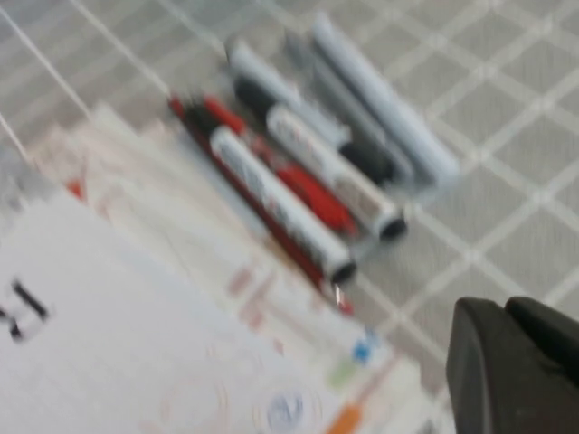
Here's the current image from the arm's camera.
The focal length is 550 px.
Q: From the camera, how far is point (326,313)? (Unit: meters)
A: The depth is 0.243 meters.
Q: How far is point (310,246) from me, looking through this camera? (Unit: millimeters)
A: About 264 millimeters from the camera.
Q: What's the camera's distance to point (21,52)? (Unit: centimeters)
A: It's 39.5 centimeters away.
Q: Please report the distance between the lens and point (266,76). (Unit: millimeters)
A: 332 millimeters from the camera.
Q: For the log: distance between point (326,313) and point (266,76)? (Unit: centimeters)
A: Just about 16.0 centimeters.
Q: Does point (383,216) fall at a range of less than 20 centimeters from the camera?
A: nope
